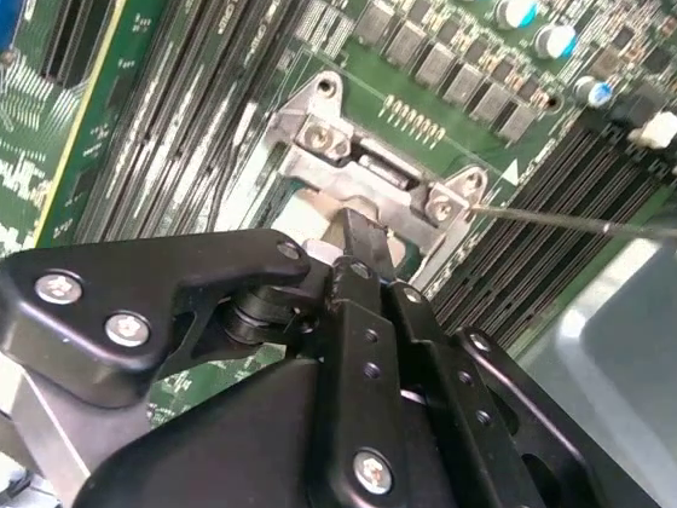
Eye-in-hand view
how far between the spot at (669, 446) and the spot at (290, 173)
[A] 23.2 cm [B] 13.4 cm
B
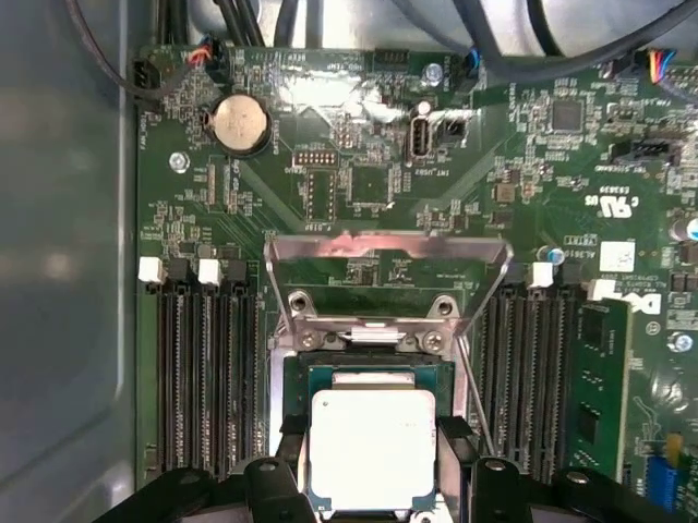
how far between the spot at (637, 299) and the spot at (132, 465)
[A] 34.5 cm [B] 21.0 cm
B
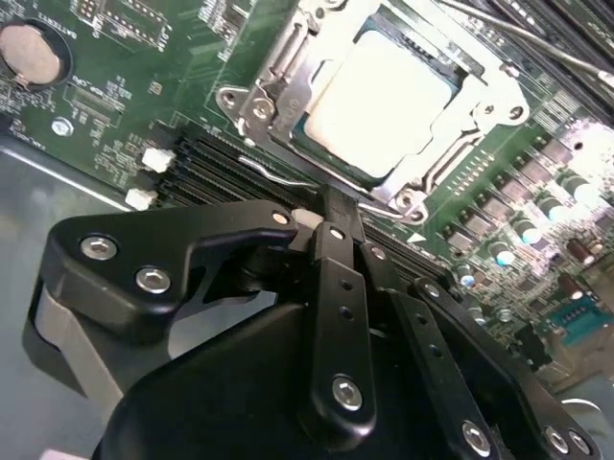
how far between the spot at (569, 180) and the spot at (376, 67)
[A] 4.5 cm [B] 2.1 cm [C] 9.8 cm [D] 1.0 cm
C
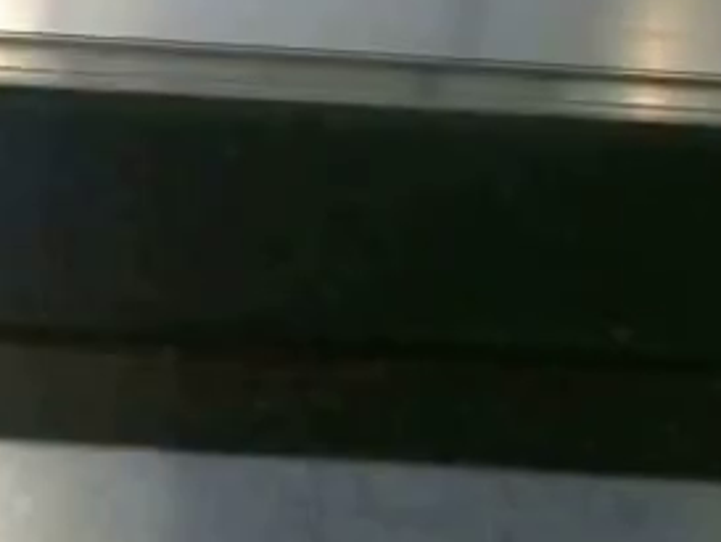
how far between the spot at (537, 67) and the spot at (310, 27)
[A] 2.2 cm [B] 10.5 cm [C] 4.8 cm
C
